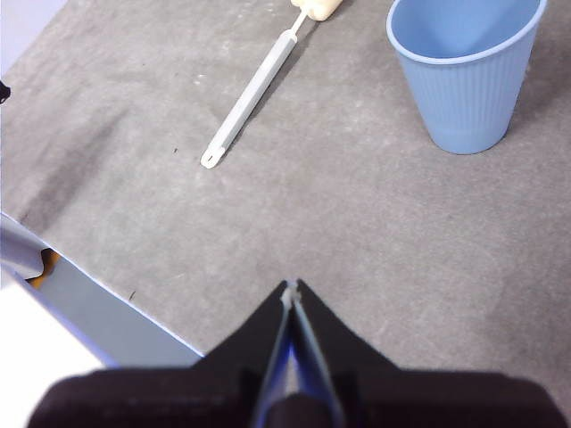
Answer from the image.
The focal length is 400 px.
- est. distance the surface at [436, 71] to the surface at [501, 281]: 13.6 cm
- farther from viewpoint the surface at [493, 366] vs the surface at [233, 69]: The surface at [233, 69]
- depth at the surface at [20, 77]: 65.5 cm
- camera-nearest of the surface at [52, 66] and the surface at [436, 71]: The surface at [436, 71]
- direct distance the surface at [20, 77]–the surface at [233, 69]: 43.1 cm
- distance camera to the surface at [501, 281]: 25.5 cm
